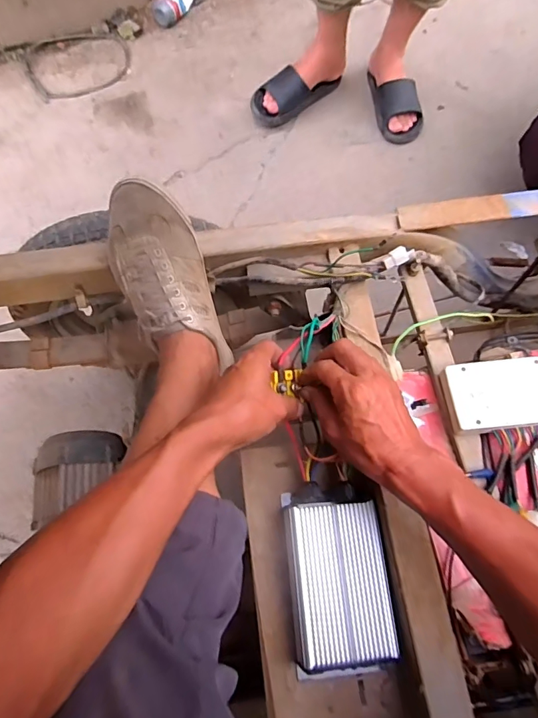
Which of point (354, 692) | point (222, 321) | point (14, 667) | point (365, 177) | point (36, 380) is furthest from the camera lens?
point (365, 177)

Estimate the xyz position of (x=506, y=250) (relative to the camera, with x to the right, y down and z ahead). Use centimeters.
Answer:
(57.4, -26.1, 109.8)

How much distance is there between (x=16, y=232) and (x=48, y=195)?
0.13 meters

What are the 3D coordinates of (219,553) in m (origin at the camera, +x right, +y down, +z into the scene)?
(-0.040, 0.156, 0.361)

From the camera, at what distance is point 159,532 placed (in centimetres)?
30.9

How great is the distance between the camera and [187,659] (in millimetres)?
264

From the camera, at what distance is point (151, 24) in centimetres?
136.5

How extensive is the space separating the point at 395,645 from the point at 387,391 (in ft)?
0.81

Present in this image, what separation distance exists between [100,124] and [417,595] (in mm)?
1327

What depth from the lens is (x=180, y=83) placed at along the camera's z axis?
1295 millimetres

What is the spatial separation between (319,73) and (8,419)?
3.701ft

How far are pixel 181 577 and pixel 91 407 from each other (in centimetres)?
75.9

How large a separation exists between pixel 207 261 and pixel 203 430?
0.28 meters

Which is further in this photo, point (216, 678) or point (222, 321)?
point (222, 321)

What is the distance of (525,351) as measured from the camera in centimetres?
56.7

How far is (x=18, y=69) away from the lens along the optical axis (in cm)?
134.5

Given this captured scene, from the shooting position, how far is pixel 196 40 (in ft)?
4.42

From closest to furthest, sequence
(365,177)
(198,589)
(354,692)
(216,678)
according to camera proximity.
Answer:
(216,678), (198,589), (354,692), (365,177)

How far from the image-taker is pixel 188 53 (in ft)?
4.36

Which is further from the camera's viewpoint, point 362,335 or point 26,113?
point 26,113

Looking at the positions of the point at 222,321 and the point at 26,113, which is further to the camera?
the point at 26,113

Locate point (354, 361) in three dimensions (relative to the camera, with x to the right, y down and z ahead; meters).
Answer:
(0.081, 0.003, 0.432)

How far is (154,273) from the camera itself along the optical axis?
1.719 ft
